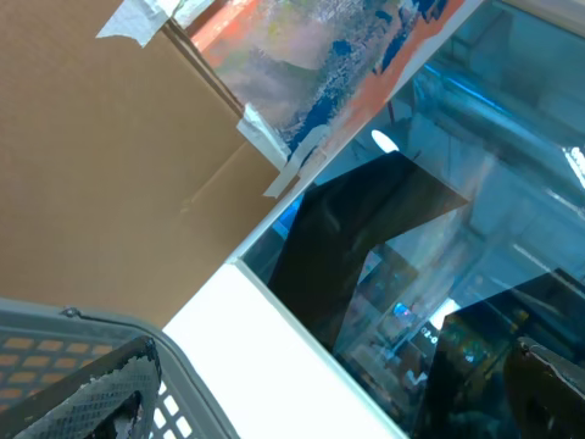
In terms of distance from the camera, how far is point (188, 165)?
0.644 metres

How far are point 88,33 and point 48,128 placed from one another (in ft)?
0.383

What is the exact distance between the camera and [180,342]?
2.871 feet

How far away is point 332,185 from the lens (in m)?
0.938

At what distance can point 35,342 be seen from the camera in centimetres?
45.6

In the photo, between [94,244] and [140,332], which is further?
[94,244]

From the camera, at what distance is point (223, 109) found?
0.618 metres

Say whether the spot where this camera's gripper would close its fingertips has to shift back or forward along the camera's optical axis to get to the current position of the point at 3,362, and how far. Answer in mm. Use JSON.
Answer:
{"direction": "forward", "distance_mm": 349}

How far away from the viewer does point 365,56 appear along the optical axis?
765 millimetres

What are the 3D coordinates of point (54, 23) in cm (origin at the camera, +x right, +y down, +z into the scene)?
(-23.4, -19.3, 41.1)

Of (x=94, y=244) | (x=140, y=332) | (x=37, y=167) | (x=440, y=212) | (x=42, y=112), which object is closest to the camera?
(x=42, y=112)

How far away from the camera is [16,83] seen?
16.70 inches

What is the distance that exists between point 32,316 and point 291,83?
1.627 feet

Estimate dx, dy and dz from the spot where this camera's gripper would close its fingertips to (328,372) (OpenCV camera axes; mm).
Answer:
(64, 265, 675)

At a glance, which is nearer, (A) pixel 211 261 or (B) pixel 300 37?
(B) pixel 300 37

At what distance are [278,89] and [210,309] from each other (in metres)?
0.494

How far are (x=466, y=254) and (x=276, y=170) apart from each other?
42.5 cm

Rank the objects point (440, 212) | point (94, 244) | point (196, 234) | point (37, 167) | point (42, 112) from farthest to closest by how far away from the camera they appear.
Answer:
point (440, 212) → point (196, 234) → point (94, 244) → point (37, 167) → point (42, 112)

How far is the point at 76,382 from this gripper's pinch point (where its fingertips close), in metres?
0.051

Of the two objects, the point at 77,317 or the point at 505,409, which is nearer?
the point at 77,317

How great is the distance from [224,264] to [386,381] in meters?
0.421

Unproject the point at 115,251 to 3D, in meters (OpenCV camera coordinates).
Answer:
(-0.281, 0.052, 0.658)

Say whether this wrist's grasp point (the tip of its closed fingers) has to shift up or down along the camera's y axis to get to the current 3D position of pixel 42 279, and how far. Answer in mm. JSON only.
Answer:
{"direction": "down", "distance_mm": 53}

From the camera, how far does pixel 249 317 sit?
2.814ft

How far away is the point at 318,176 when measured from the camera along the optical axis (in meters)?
0.956

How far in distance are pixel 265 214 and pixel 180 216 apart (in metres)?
0.214

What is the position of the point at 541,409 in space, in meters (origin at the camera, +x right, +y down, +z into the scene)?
(0.051, 0.039, 0.076)
